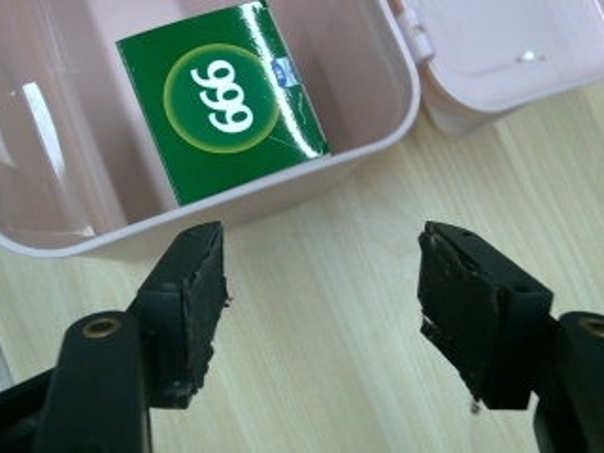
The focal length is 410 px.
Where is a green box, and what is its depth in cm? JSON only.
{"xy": [221, 95], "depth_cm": 19.2}
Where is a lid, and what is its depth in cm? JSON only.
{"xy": [508, 51], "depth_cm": 20.3}
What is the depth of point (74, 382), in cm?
5.6
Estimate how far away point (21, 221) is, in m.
0.144
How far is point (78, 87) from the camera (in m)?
0.258
